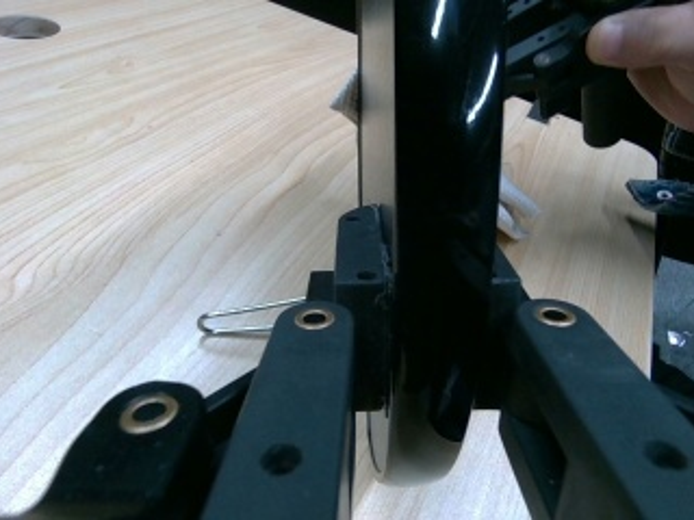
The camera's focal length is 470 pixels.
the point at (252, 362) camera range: 20.6 cm
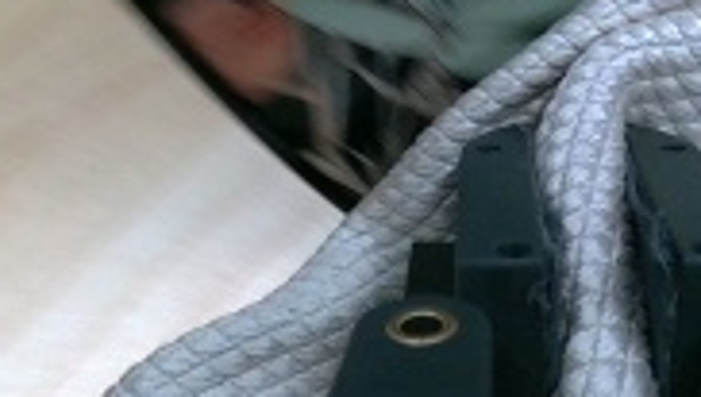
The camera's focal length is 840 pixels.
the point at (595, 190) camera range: 9.4 cm
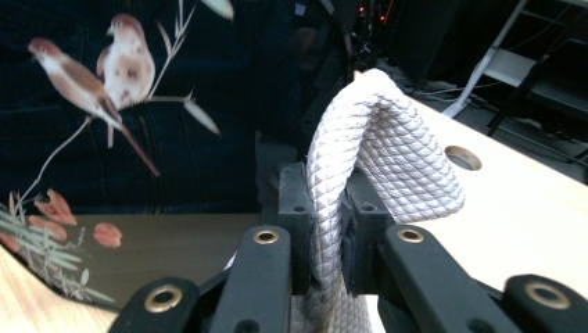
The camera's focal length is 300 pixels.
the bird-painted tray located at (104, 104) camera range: 11.8 cm
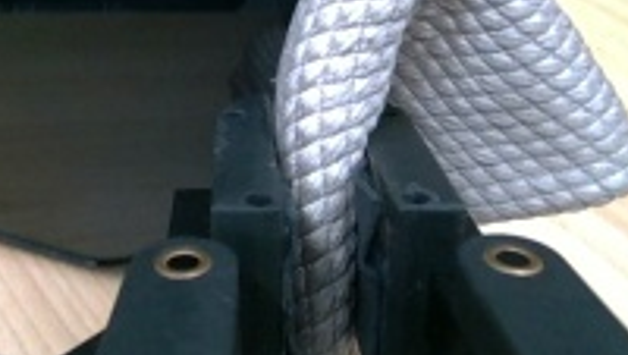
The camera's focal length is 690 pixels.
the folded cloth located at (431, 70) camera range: 10.5 cm
